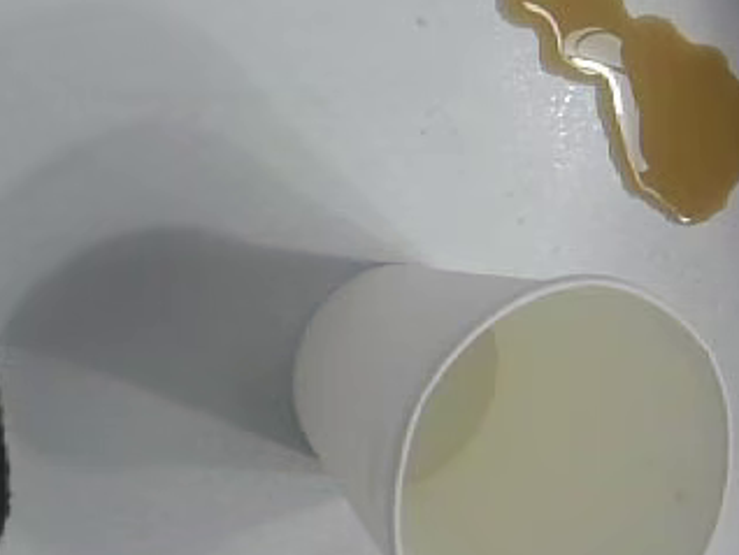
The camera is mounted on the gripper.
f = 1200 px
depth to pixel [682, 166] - 29.9 cm
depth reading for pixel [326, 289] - 26.8 cm
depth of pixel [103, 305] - 24.9 cm
